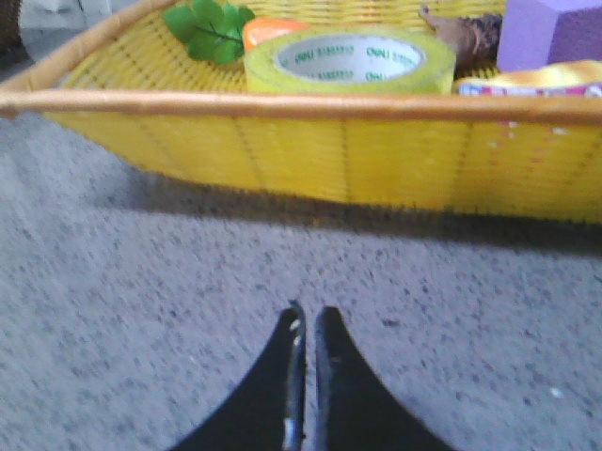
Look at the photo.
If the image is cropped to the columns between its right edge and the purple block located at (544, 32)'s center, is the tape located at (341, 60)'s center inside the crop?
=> No.
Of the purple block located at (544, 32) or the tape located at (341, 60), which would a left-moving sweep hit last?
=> The tape.
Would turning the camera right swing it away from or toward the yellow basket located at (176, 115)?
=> Away from.
